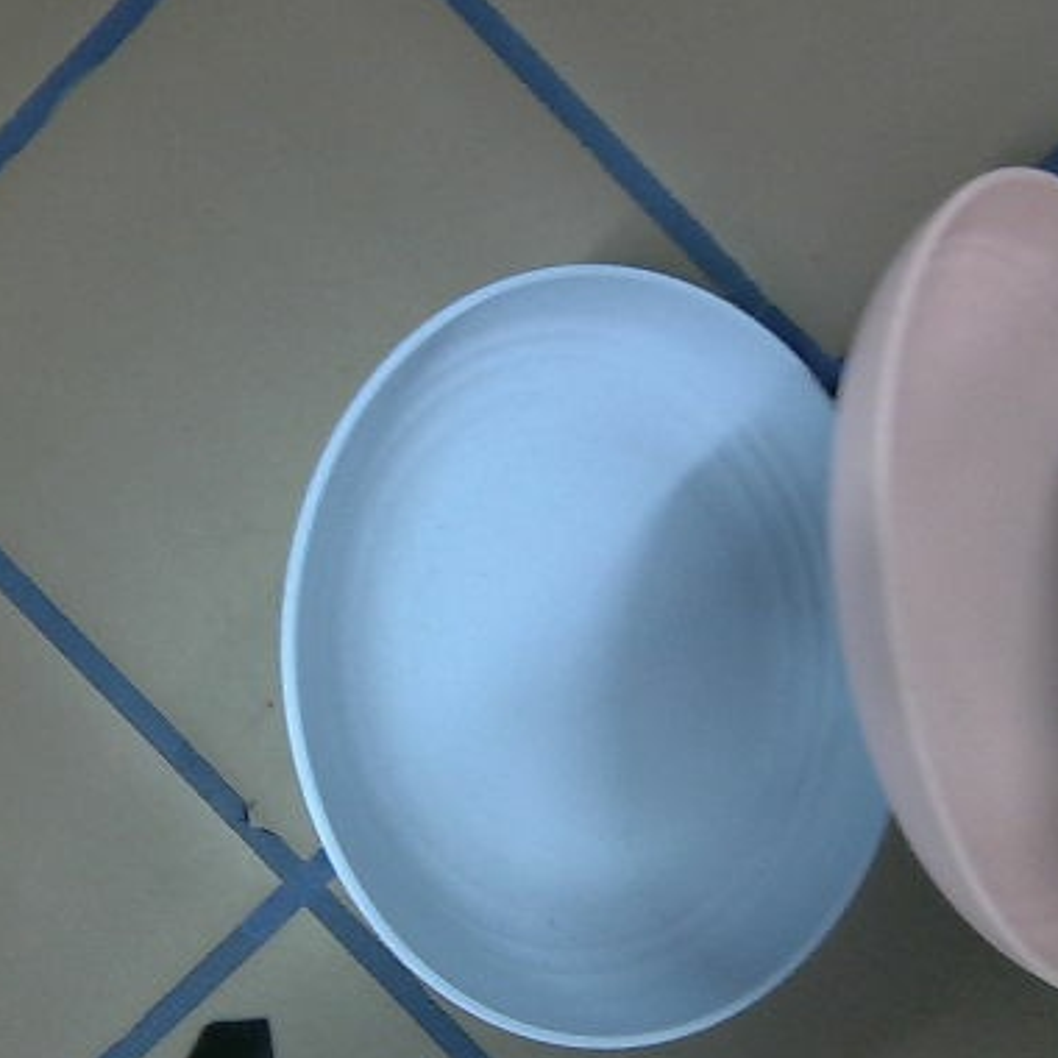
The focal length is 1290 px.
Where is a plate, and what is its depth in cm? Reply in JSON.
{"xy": [588, 780], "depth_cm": 37.4}
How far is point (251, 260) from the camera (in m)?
0.410
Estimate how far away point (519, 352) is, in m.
0.347
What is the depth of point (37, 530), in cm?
42.3
